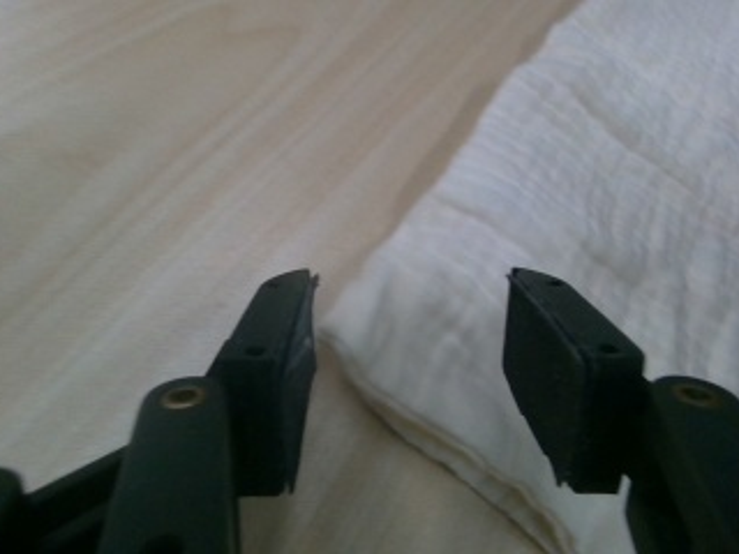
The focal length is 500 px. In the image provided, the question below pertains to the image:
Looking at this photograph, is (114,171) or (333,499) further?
(114,171)

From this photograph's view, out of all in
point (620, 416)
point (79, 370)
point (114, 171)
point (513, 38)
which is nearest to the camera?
point (620, 416)

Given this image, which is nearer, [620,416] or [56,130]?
[620,416]

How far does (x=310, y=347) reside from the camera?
0.10 metres

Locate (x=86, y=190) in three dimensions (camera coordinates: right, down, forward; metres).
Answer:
(-0.070, -0.021, 0.122)

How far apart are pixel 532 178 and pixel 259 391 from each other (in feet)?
0.35

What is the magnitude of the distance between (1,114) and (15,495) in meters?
0.11

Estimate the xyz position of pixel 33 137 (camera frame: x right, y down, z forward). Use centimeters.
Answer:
(-8.5, -3.5, 12.5)

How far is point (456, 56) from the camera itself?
0.18m

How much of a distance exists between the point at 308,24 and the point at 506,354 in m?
0.14

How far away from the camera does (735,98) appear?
213 millimetres

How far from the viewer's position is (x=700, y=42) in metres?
0.22

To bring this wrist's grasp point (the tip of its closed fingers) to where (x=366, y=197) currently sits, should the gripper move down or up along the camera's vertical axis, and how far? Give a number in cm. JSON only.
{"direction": "up", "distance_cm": 3.0}

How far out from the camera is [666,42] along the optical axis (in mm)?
216

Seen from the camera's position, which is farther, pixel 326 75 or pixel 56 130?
pixel 326 75

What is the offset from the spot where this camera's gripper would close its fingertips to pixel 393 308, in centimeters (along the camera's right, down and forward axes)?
(-0.2, 0.0, 0.6)

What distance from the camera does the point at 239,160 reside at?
0.14 metres

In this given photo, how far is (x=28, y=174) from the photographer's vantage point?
0.12 metres

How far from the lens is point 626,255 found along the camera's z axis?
155mm

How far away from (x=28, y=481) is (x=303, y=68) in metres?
0.13

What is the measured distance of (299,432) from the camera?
8.2 centimetres

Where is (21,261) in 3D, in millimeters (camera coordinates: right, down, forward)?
(-78, -3, 110)

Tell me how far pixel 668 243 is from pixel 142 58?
0.17 m

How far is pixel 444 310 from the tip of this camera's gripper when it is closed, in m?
0.01

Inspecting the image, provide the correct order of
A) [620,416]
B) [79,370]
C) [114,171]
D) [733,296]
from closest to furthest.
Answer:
[620,416]
[79,370]
[114,171]
[733,296]

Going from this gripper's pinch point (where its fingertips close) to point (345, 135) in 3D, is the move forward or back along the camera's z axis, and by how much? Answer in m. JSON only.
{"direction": "forward", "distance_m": 0.039}

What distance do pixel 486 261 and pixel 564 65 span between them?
0.332 feet
